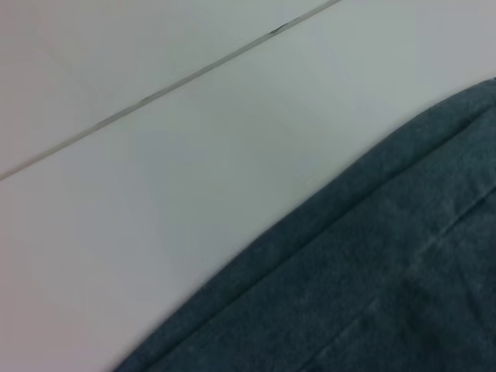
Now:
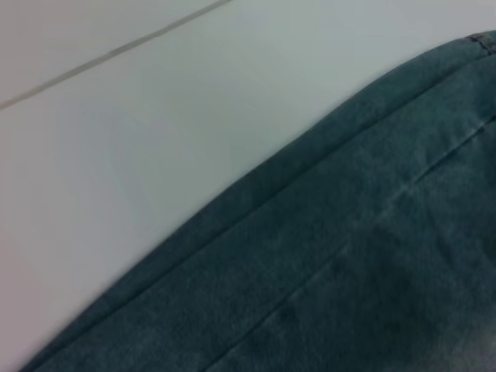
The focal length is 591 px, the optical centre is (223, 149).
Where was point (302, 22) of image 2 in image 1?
[328, 65]
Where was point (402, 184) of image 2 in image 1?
[430, 236]
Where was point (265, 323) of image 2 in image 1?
out of view
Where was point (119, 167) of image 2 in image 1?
[147, 219]
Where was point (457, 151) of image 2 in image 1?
[486, 199]
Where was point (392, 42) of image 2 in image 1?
[419, 84]
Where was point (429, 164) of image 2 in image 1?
[458, 214]
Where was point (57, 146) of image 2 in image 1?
[88, 198]
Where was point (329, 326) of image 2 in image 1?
out of view
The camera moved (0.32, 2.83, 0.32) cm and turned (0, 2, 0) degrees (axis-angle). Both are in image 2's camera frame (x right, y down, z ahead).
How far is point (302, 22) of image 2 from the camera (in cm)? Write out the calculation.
Match in image 1: (328, 65)
Lens distortion: small
Without the rotation = (328, 65) rotated by (0, -2, 0) degrees = (307, 65)
Disparity in y = 65 − 22 = 43 px
Pixels from centre = 65 − 149 = -84 px
Depth = (focal length × move down − pixels from centre × move ahead) ÷ disparity = (591 × 2.83 − (-84) × 0.32) ÷ 43 = (1672.53 − (-26.88)) ÷ 43 = 1699.41 ÷ 43 = 39.5 cm
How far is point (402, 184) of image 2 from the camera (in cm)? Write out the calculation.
Match in image 1: (430, 236)
Lens distortion: small
Without the rotation = (430, 236) rotated by (0, -2, 0) degrees = (407, 235)
Disparity in y = 235 − 184 = 51 px
Pixels from centre = 235 − 149 = 86 px
Depth = (focal length × move down − pixels from centre × move ahead) ÷ disparity = (591 × 2.83 − 86 × 0.32) ÷ 51 = (1672.53 − 27.52) ÷ 51 = 1645.01 ÷ 51 = 32.3 cm
